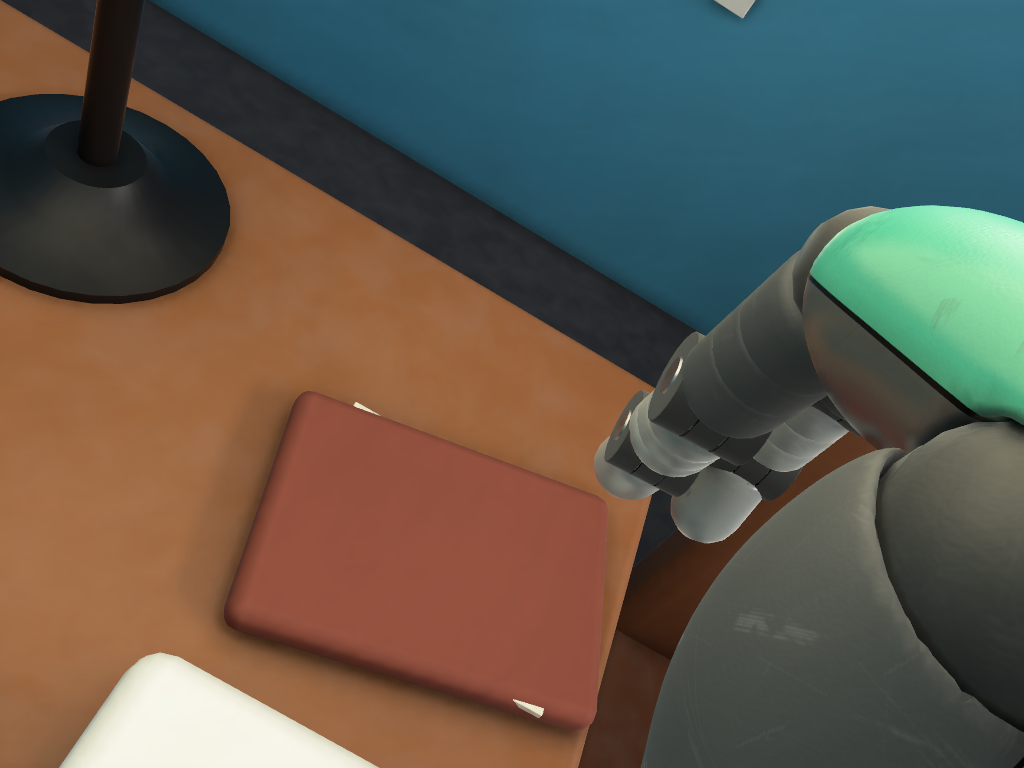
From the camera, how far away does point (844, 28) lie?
143.4 centimetres

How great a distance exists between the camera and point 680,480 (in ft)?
0.757

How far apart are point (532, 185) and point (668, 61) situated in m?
0.346

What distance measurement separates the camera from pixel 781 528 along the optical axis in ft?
0.338

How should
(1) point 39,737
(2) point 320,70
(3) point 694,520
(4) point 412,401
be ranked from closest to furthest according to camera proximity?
(3) point 694,520, (1) point 39,737, (4) point 412,401, (2) point 320,70

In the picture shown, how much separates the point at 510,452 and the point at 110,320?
10.68 inches

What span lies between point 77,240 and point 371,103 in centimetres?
123.1

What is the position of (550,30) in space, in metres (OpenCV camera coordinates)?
(0.062, -0.566, 1.572)

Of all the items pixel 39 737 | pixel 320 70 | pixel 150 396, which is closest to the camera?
pixel 39 737

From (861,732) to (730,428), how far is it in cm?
10.6

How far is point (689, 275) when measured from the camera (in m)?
1.805

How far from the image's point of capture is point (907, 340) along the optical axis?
114mm

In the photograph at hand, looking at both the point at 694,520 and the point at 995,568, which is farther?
the point at 694,520

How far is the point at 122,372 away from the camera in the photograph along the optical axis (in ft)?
1.924

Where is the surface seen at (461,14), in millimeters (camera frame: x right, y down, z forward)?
(-82, -602, 1599)

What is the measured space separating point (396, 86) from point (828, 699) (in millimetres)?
1740

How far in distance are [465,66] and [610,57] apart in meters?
0.253

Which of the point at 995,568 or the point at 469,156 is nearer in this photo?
the point at 995,568

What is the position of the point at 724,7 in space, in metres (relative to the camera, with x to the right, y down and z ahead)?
(0.317, -0.562, 1.465)

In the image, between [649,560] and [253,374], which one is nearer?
[253,374]

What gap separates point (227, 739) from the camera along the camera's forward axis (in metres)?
0.387

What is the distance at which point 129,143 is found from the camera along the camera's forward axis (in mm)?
639

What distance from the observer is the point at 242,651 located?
0.521m
